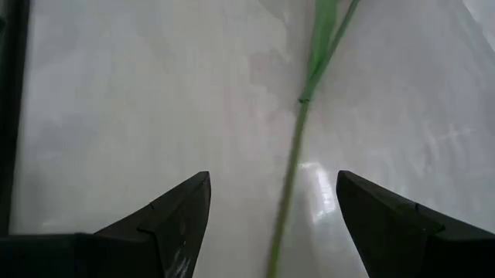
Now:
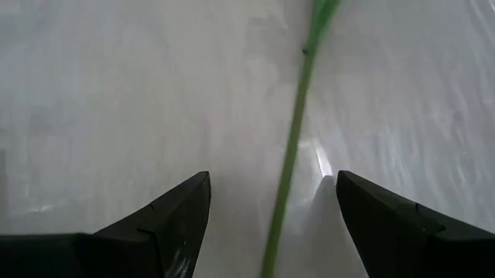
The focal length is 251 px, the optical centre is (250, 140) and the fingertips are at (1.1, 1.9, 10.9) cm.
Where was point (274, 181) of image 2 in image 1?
[274, 198]
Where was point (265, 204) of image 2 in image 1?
[267, 216]
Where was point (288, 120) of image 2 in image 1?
[288, 144]
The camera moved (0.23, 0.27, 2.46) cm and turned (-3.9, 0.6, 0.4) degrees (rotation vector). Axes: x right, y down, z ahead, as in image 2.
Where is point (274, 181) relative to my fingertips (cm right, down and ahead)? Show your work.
Same point in image 1: (274, 198)
Lens distortion: small
Corrected for the turn = (274, 198) rotated by (3.9, -0.6, -0.4) degrees = (271, 180)
Shift in x = 271 - 274 = -3 px, too small to triangulate
Depth ~ 11.9 cm
Right of the camera = (x - centre x) * depth / focal length = (274 - 250) * 11.9 / 251 = 1.1 cm
Down from the camera = (y - centre y) * depth / focal length = (181 - 140) * 11.9 / 251 = 1.9 cm
From the fingertips = (right, down, depth) - fingertips = (1.1, 1.9, 11.9) - (1.1, 1.9, 10.9) = (0.0, 0.0, 1.0) cm
Would closing now pinch that exact spot? maybe
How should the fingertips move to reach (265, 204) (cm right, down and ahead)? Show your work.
Same point in image 1: (267, 216)
Lens distortion: small
Corrected for the turn = (267, 216) rotated by (3.9, -0.6, -0.4) degrees = (265, 198)
Shift in y = 198 - 204 = -6 px, too small to triangulate
Depth ~ 11.6 cm
Right of the camera = (x - centre x) * depth / focal length = (265 - 250) * 11.6 / 251 = 0.7 cm
Down from the camera = (y - centre y) * depth / focal length = (204 - 140) * 11.6 / 251 = 3.0 cm
From the fingertips = (right, down, depth) - fingertips = (0.7, 3.0, 11.6) - (1.1, 1.9, 10.9) = (-0.4, 1.1, 0.7) cm
Would closing now pinch that exact spot? maybe
